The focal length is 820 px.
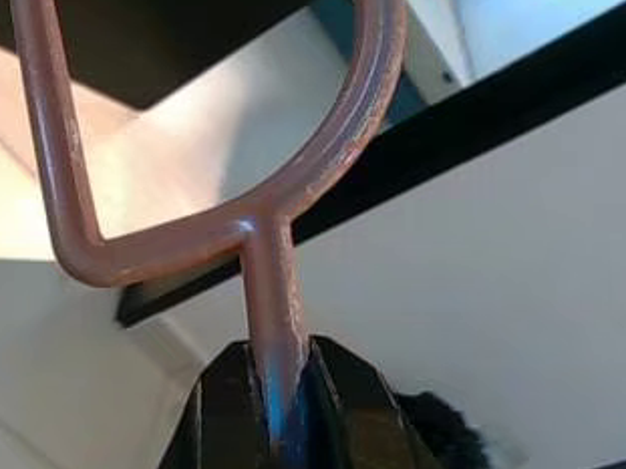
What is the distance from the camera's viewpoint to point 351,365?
0.315 ft

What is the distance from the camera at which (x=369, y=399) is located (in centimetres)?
8.9

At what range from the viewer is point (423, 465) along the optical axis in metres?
0.081

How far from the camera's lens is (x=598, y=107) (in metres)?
1.122

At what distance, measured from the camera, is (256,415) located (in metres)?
0.084

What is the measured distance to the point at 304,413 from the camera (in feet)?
0.306

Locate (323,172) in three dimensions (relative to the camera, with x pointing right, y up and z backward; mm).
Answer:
(1, 9, -111)

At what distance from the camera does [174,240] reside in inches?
4.30

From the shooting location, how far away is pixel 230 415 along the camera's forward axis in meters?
0.084

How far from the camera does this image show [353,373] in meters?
0.095
